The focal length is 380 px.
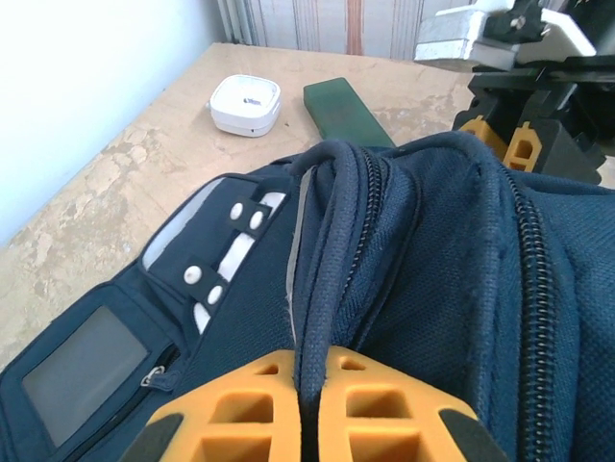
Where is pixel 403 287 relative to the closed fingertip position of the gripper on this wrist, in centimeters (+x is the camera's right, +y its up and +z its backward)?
(2.5, 1.9, -0.2)

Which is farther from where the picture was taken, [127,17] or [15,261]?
[127,17]

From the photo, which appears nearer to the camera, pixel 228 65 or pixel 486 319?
pixel 486 319

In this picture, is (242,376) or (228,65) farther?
(228,65)

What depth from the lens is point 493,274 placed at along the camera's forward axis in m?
0.079

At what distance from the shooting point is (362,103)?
1.720 ft

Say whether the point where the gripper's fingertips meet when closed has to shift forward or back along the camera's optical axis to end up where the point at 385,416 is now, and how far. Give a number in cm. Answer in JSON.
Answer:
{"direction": "back", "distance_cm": 2.2}

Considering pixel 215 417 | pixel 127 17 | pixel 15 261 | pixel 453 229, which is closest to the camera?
pixel 215 417

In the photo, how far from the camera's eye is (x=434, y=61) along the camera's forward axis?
20.3cm

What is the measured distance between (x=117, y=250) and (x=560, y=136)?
1.401ft

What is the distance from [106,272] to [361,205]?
399mm

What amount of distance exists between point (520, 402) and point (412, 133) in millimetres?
478

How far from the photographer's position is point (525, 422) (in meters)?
0.076

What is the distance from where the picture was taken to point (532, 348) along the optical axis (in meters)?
0.079

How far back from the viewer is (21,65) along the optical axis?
46.8cm

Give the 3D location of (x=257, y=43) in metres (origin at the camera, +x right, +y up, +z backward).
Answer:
(-0.099, 0.393, -0.793)

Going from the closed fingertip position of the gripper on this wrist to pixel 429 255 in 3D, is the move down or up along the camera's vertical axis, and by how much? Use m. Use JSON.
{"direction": "up", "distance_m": 0.027}

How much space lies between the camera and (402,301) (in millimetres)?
94

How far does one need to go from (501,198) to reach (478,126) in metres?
0.170

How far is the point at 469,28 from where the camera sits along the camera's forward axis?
0.179 metres

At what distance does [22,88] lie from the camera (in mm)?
474

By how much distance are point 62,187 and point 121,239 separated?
8.01 inches

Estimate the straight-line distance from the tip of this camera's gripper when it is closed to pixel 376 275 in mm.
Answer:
28

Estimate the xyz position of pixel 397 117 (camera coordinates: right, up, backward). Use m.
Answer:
(0.135, 0.159, -0.537)

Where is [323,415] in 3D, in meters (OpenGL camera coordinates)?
(0.003, -0.031, -0.062)

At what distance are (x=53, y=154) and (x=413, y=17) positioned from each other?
2.026ft

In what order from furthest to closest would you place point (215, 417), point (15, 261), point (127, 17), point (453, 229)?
1. point (127, 17)
2. point (15, 261)
3. point (453, 229)
4. point (215, 417)
